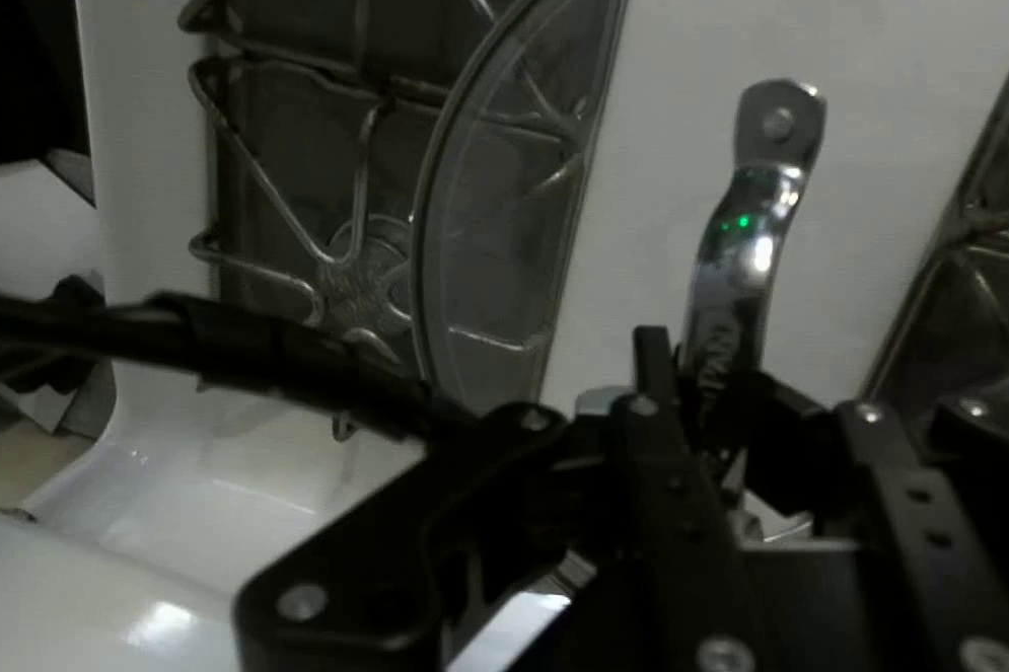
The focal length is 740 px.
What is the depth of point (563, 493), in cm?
12.0
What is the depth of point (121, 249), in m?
0.468
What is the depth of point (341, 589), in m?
0.087
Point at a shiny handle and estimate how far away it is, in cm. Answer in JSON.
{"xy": [744, 235], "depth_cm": 14.9}
